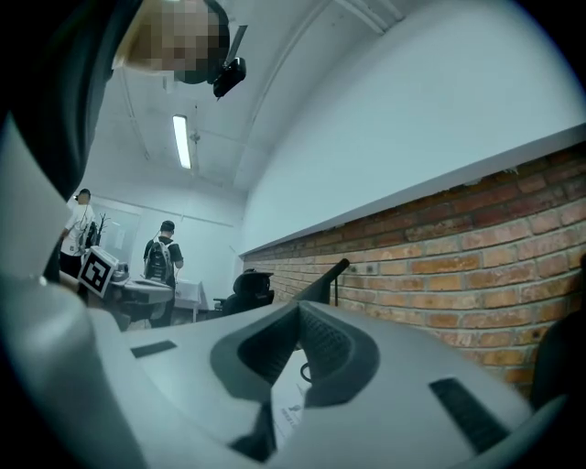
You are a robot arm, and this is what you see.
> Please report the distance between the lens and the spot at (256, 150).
About 222.4 centimetres from the camera.
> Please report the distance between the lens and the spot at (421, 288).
About 35.1 centimetres from the camera.
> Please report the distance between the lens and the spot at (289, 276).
About 112.6 centimetres from the camera.
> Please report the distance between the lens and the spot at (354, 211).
About 53.7 centimetres from the camera.
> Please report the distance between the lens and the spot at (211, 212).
About 307.2 centimetres from the camera.
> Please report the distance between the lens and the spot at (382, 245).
About 52.1 centimetres from the camera.
